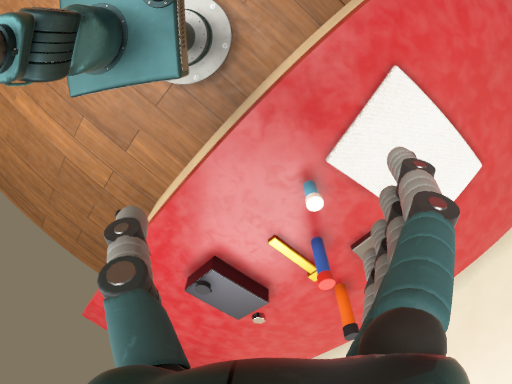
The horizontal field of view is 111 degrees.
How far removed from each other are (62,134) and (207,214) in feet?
4.996

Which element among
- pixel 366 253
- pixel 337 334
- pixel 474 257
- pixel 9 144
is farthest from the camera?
pixel 9 144

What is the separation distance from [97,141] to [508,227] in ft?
6.698

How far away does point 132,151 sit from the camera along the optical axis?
146.2cm

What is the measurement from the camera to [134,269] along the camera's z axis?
0.308 feet

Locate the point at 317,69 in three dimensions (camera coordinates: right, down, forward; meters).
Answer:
(0.101, -0.201, 0.393)

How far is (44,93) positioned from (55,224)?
111.9cm

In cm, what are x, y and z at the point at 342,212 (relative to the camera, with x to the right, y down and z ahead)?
(18.2, 4.3, 53.3)

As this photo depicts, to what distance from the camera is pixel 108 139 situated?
1421mm

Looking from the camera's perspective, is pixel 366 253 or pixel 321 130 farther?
pixel 321 130

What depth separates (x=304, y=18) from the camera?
3.566 ft

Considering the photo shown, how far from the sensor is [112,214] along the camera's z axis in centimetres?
170.5

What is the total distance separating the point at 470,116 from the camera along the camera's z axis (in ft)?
1.343

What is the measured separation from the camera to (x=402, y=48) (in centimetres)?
36.1

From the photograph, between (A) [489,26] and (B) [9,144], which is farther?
(B) [9,144]

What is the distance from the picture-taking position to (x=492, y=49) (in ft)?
1.081

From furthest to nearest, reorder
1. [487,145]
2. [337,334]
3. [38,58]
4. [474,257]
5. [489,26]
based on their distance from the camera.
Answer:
[337,334] → [474,257] → [487,145] → [489,26] → [38,58]

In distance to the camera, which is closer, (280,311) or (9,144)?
(280,311)

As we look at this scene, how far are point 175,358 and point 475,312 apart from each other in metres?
1.055

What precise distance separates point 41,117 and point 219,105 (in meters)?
1.270

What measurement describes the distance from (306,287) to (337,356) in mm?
633

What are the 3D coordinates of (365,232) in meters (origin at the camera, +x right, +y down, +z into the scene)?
(0.249, 0.092, 0.559)

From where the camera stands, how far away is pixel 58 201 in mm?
1666
